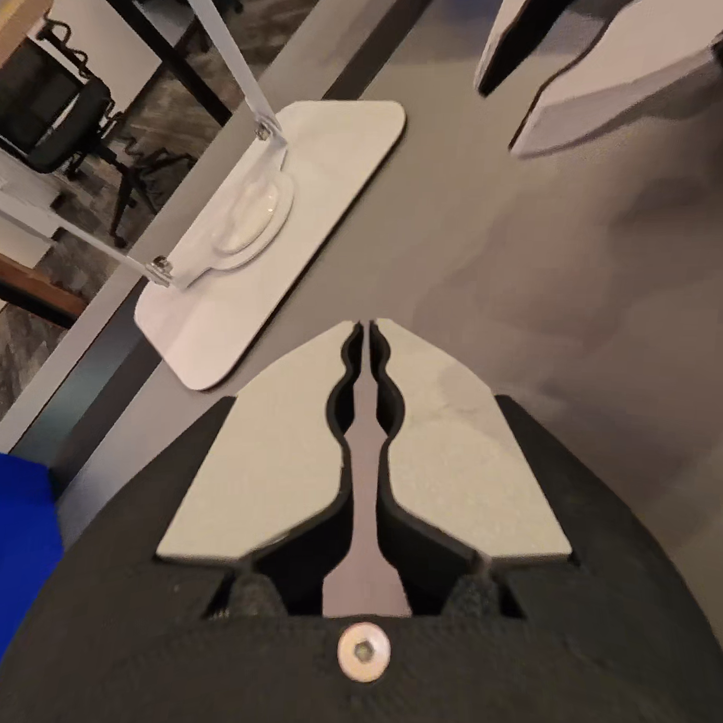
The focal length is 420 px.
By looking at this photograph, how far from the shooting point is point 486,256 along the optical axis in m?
0.189

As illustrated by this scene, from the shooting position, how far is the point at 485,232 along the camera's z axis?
19.5 cm

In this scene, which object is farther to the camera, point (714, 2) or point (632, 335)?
point (632, 335)

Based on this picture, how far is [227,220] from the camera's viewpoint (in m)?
0.312

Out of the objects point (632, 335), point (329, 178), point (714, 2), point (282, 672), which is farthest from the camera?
point (329, 178)

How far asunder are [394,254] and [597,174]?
0.318 feet

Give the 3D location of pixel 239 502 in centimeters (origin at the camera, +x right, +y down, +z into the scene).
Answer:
(-2.0, 2.4, 7.1)

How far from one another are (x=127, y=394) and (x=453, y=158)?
0.272m

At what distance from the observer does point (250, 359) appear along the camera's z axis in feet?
0.820

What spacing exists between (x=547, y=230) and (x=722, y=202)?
0.188ft

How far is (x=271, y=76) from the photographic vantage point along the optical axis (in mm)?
415

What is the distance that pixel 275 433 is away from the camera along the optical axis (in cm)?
8.4

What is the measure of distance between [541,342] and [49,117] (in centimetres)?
290.9

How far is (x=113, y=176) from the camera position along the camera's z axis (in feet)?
10.771

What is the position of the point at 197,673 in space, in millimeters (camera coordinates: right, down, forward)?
(-18, 35, 48)

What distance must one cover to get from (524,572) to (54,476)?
36.4cm

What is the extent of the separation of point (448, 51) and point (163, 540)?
0.319 m

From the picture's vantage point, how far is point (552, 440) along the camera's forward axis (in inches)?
3.24

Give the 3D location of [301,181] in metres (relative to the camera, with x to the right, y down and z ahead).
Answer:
(-0.042, -0.126, 0.295)

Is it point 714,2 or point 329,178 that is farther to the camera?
point 329,178

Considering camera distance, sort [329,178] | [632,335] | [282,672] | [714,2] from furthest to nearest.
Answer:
[329,178], [632,335], [714,2], [282,672]

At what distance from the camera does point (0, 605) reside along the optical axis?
0.685ft

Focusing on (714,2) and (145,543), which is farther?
(714,2)
